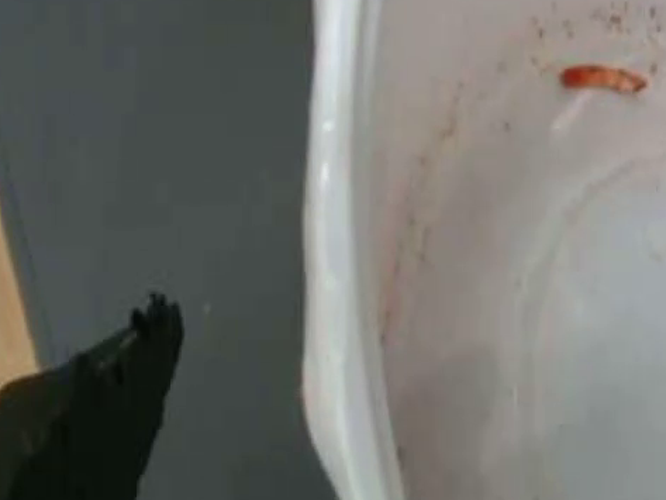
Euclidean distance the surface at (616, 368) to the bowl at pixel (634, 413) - 1 centimetre
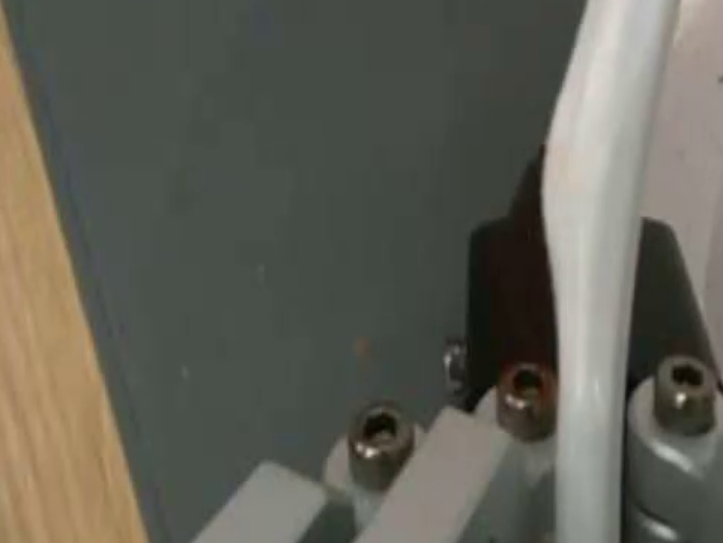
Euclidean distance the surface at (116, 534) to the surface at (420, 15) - 12 centimetres
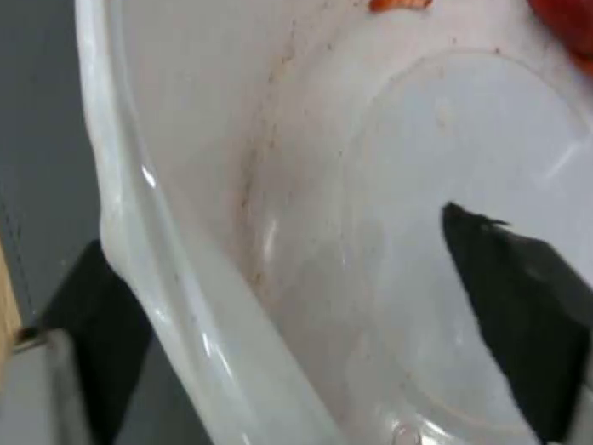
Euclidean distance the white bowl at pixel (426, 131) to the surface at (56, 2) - 14 centimetres
